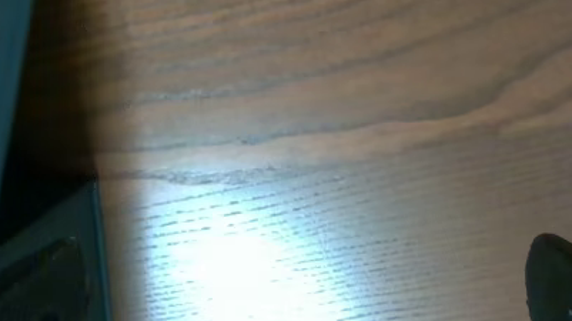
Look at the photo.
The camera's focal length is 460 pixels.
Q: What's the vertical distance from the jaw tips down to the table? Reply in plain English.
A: The tips are 13.7 cm up.
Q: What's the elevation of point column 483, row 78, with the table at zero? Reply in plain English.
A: Its height is 0.0 cm.
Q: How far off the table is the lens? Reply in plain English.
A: The camera is at 22.2 cm.
